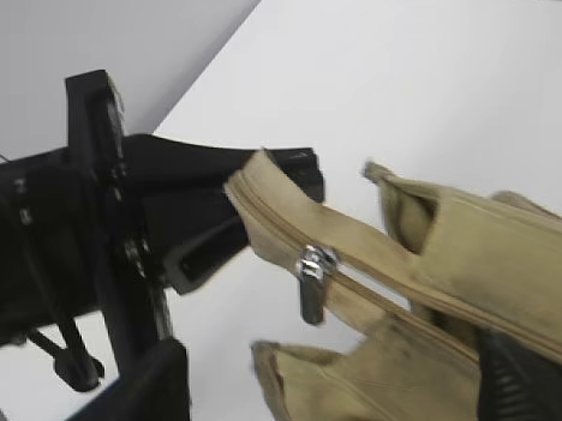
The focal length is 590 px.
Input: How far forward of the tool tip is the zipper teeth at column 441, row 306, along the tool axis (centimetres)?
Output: Roughly 8.7cm
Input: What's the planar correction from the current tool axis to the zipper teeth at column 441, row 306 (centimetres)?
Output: Right: 4.1cm, then down: 3.0cm
